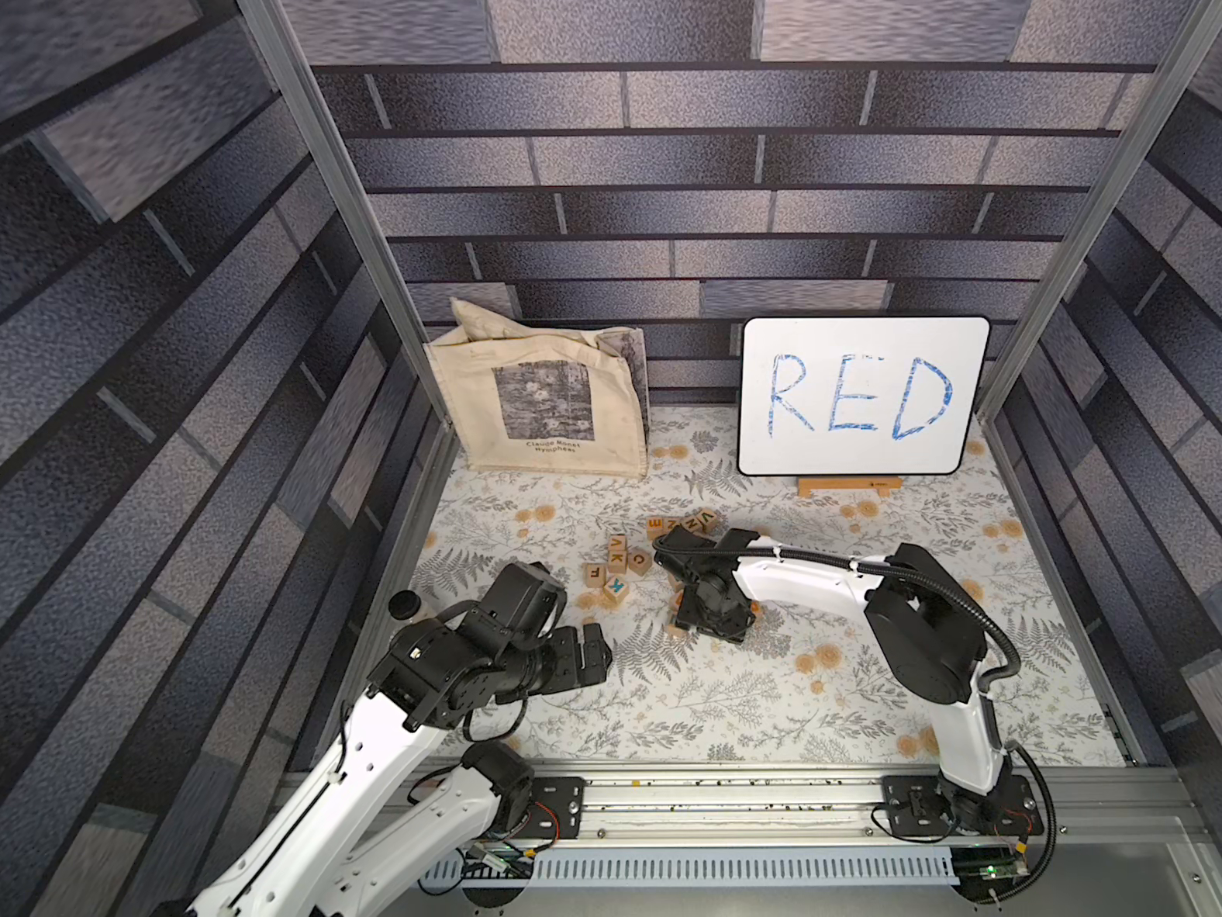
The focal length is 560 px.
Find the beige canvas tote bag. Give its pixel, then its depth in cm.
(558, 401), 102.2 cm
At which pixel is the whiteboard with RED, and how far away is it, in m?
(820, 396), 0.983 m
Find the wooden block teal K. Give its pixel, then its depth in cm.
(615, 589), 93.2 cm
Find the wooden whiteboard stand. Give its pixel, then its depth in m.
(806, 486), 1.068 m
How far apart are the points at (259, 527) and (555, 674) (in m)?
0.449
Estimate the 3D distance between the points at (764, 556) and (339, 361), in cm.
73.9
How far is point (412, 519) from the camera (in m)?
1.115
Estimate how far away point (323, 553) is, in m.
0.857
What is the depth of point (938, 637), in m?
0.514
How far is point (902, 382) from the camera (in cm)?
98.0
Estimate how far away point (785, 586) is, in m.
0.614
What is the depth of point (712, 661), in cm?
88.5
